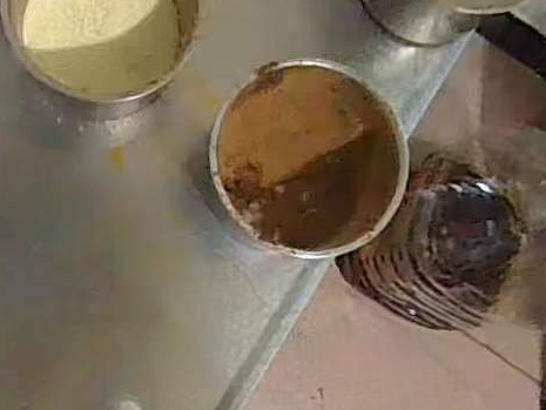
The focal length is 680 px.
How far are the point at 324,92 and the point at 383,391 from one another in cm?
84.4

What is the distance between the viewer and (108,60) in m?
0.587

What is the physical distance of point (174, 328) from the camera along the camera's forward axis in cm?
60.6

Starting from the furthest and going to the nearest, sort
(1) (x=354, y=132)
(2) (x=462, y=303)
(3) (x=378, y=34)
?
(2) (x=462, y=303), (3) (x=378, y=34), (1) (x=354, y=132)

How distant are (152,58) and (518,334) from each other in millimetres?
1079

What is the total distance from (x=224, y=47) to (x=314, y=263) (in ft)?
0.781

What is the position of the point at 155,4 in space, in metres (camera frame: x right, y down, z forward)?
(-0.102, -0.172, 0.581)

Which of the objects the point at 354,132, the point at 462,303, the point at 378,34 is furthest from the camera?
the point at 462,303

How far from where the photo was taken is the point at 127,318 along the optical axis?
0.606 metres

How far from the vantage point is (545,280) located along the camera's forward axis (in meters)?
1.370

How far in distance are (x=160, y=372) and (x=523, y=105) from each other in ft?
3.548

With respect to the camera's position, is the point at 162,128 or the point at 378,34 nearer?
the point at 162,128

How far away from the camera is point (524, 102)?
1.447m

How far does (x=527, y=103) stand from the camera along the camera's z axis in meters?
1.442

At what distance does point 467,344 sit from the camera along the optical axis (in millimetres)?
1363

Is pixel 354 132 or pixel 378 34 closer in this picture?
pixel 354 132

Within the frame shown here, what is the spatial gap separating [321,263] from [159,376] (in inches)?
6.98

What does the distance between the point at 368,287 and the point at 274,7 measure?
0.629 m

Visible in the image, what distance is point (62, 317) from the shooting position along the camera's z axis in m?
0.599

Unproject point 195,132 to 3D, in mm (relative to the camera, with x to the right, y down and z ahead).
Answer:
(-70, -64, 596)

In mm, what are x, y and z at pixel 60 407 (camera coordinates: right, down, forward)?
(-196, 187, 596)

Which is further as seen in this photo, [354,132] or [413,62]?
[413,62]

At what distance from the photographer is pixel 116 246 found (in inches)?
23.78
